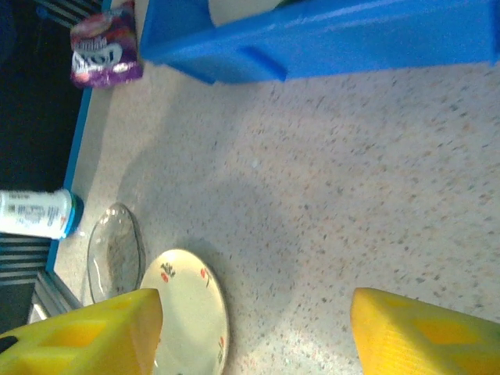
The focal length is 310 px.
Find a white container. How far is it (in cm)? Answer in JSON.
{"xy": [36, 212], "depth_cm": 49.5}
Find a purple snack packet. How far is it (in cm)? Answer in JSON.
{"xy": [101, 51], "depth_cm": 47.4}
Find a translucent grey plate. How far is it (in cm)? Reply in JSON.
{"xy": [112, 254], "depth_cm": 44.9}
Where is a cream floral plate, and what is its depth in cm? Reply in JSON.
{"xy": [188, 313], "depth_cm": 32.7}
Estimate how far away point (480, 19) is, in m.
0.14
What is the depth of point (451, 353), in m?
0.06
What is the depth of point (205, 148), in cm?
34.8
